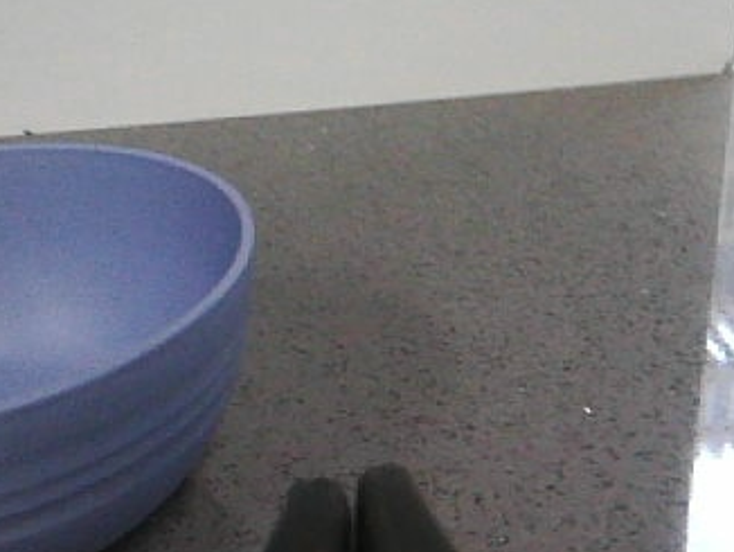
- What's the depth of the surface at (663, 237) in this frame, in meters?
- 0.425 m.
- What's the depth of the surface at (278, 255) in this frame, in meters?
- 0.423 m.
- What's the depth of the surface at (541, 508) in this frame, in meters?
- 0.285 m.
